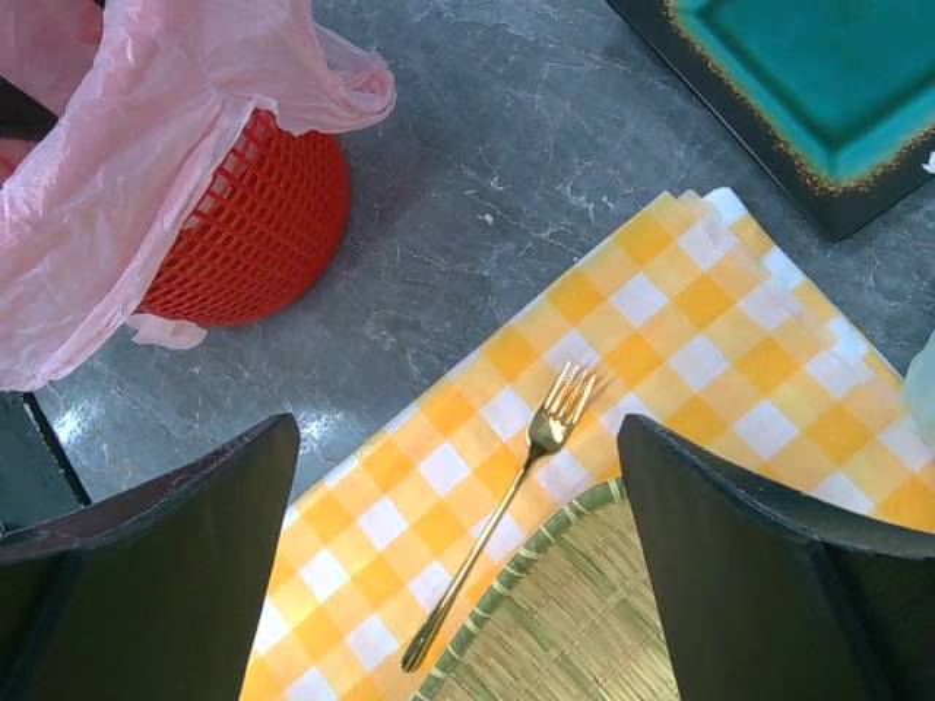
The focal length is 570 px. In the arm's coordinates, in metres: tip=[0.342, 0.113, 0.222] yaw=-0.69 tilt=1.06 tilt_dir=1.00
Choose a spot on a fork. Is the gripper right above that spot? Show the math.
Fork: pixel (552, 422)
Where the gripper would land: (527, 445)
Gap right in the image ≈ 0.016 m
Gap up in the image ≈ 0.013 m
Image right, in the arm's axes = (cos(yaw), sin(yaw)) = (cos(-0.69), sin(-0.69)) = (0.771, -0.637)
Image up, in the arm's axes = (-sin(yaw), cos(yaw)) = (0.637, 0.771)
Move = gap right × image right + gap up × image up = 0.016 × (0.771, -0.637) + 0.013 × (0.637, 0.771) = (0.021, 0.000) m
New position = tip + move = (0.342, 0.113) + (0.021, 0.000) = (0.363, 0.113) m
Distance to move = √(0.021² + 0.000²) = 0.021 m
Lined up (within 0.02 m)? 0.021 ≥ 0.02, so no
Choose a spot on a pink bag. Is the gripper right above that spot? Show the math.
Pink bag: pixel (154, 102)
Where the gripper would land: (527, 445)
Gap right in the image ≈ -0.096 m
Gap up in the image ≈ 0.104 m
Image right, in the arm's axes = (cos(yaw), sin(yaw)) = (cos(-0.69), sin(-0.69)) = (0.771, -0.637)
Image up, in the arm's axes = (-sin(yaw), cos(yaw)) = (0.637, 0.771)
Move = gap right × image right + gap up × image up = -0.096 × (0.771, -0.637) + 0.104 × (0.637, 0.771) = (-0.008, 0.141) m
New position = tip + move = (0.342, 0.113) + (-0.008, 0.141) = (0.334, 0.254) m
Distance to move = √((-0.008)² + 0.141²) = 0.141 m
Lined up (within 0.02 m)? 0.141 ≥ 0.02, so no
